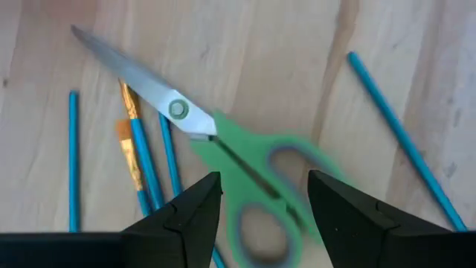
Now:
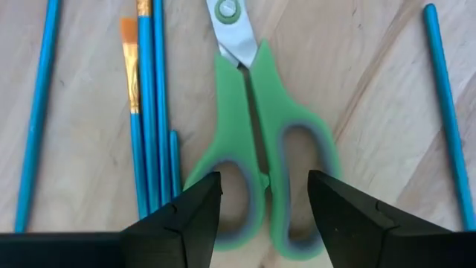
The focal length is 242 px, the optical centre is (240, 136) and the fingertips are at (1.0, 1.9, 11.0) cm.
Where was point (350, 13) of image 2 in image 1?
[289, 77]
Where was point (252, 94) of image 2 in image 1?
[230, 151]
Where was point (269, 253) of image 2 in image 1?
out of view
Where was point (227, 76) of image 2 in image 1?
[204, 149]
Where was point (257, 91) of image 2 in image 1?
[231, 146]
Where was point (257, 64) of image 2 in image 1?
[220, 128]
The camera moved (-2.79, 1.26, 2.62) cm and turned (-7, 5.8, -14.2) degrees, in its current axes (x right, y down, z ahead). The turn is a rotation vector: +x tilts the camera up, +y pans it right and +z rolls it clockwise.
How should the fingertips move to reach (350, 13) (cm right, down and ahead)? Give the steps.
Same point in image 1: (289, 77)
Lens distortion: small
Corrected for the turn = (289, 77) rotated by (7, -5.8, 14.2) degrees = (282, 58)
Disparity in x = 282 - 350 = -68 px
Pixels from centre = 282 - 240 = 42 px
Depth = (focal length × move right - pixels from centre × move ahead) / disparity = (242 × (-2.79) - 42 × 2.62) / (-68) = (-675.18 - 110.04) / (-68) = -785.22 / (-68) = 11.5 cm
Right of the camera = (x - centre x) × depth / focal length = (350 - 240) × 11.5 / 242 = 5.2 cm
Down from the camera = (y - centre y) × depth / focal length = (13 - 136) × 11.5 / 242 = -5.8 cm
Offset = (right, down, depth) - fingertips = (5.2, -5.8, 11.5) - (1.0, 1.9, 11.0) = (4.2, -7.7, 0.5) cm
Between the fingers? no
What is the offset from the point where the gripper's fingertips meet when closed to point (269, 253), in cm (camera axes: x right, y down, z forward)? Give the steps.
Same point in image 1: out of view, so can't triangulate
Depth ≈ 13.2 cm
Right of the camera = (x - centre x) × depth / focal length = (269 - 240) × 13.2 / 242 = 1.6 cm
Down from the camera = (y - centre y) × depth / focal length = (253 - 136) × 13.2 / 242 = 6.4 cm
Offset = (right, down, depth) - fingertips = (1.6, 6.4, 13.2) - (1.0, 1.9, 11.0) = (0.6, 4.5, 2.2) cm
Between the fingers? no
